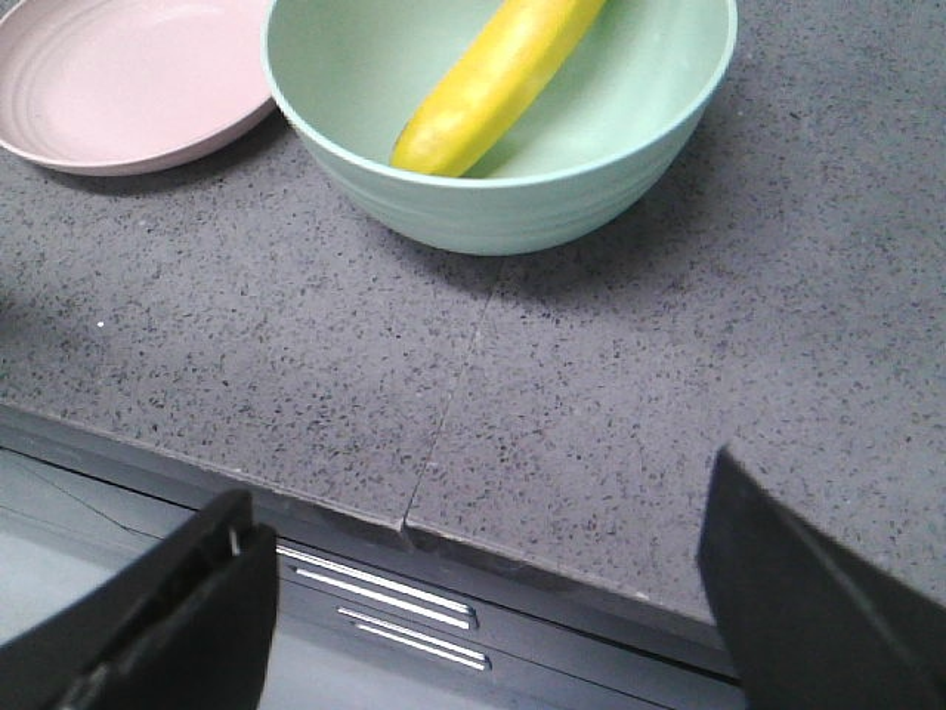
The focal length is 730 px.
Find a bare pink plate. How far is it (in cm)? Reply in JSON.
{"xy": [118, 82], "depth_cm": 43.3}
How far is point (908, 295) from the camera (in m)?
0.331
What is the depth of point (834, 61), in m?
0.410
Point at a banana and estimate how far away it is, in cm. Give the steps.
Position in the image: (494, 76)
Edge pixels: (463, 53), (528, 106)
Apparent span = √((528 − 463)² + (106 − 53)²) = 84 px
Physical span ≈ 4.0 cm
Distance = focal length × physical span ÷ apparent span = 730 × 4.0 ÷ 84 = 34.8 cm
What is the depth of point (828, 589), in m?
0.080
